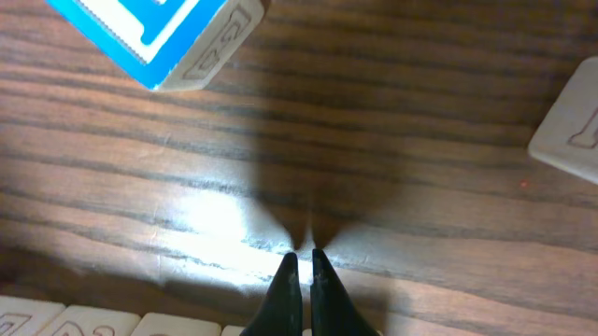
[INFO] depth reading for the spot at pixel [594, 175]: 3 inches
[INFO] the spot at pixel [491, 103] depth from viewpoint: 4 inches
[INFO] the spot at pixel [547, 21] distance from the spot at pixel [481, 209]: 2 inches
